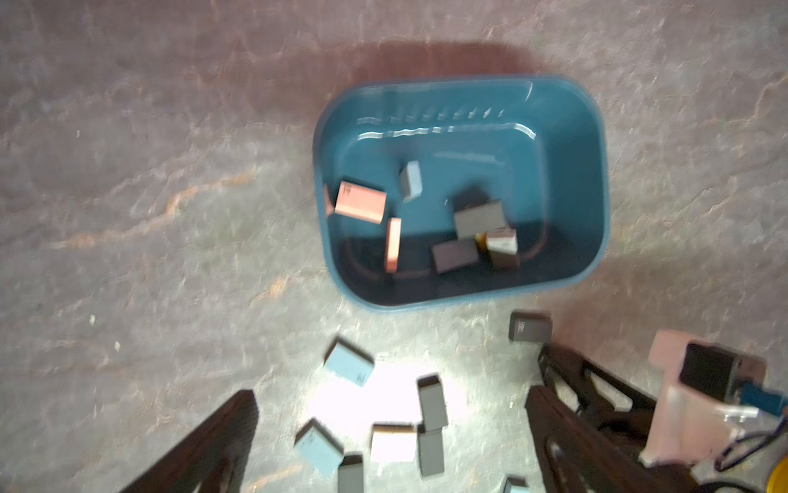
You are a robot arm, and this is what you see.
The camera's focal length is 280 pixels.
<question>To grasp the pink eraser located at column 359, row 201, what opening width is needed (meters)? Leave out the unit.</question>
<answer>0.028</answer>
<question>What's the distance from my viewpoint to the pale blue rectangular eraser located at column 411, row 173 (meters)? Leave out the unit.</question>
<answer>0.232</answer>
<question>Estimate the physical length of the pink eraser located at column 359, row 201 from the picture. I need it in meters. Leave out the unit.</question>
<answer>0.043</answer>
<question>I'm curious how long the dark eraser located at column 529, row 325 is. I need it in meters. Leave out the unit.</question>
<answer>0.048</answer>
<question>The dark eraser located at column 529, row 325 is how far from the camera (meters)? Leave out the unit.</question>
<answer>0.296</answer>
